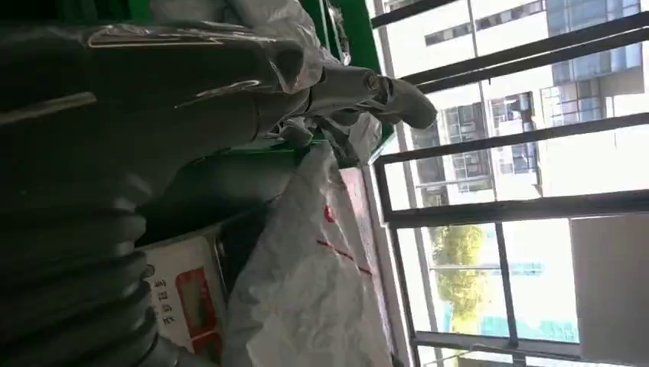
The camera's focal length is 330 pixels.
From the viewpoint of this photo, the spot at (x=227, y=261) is 15 in away.
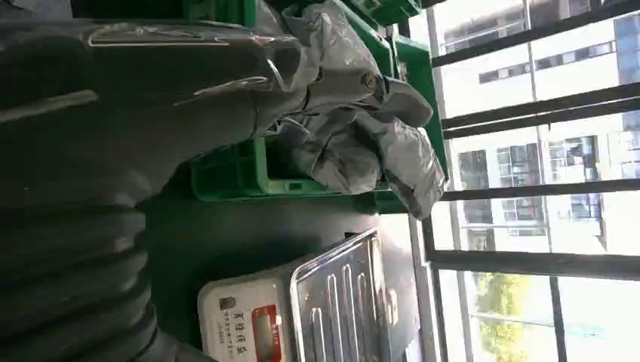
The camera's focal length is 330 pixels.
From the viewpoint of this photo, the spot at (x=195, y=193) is 15 in away.
